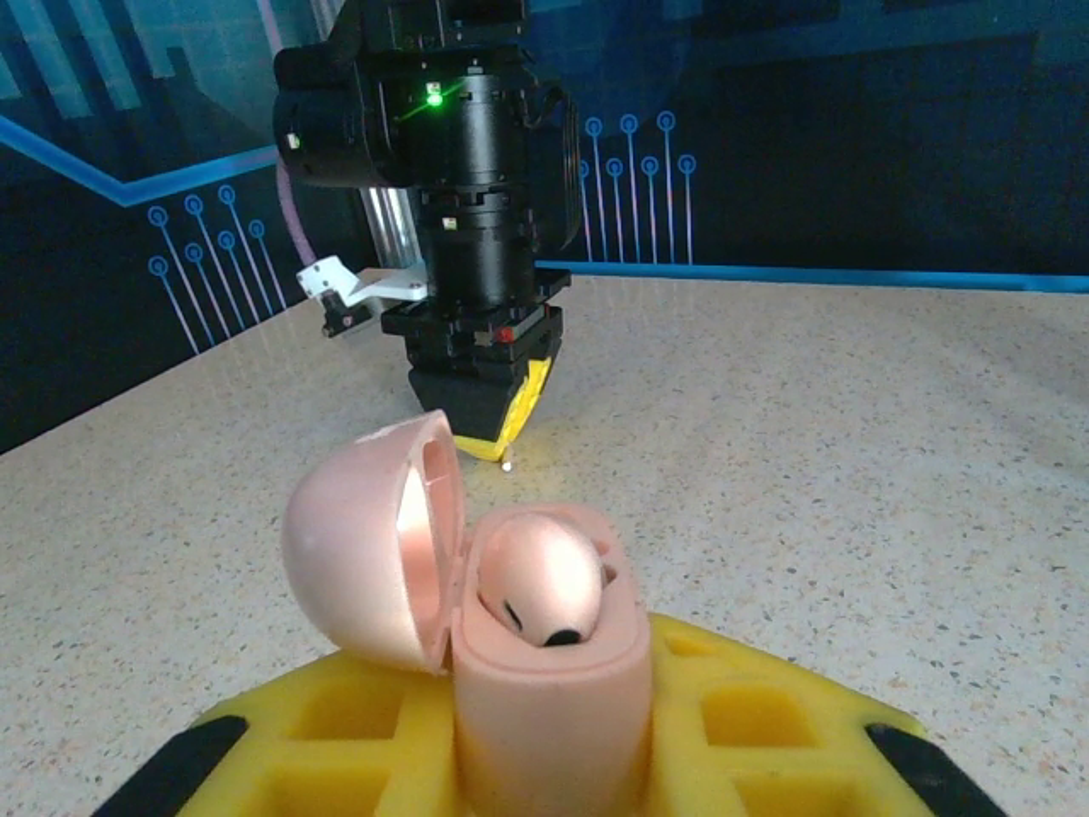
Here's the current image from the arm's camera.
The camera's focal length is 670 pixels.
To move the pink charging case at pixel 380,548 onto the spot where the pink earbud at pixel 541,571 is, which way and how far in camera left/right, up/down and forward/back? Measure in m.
0.014 meters to the right, 0.003 meters down, 0.006 meters forward.
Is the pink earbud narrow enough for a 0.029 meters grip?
Yes.
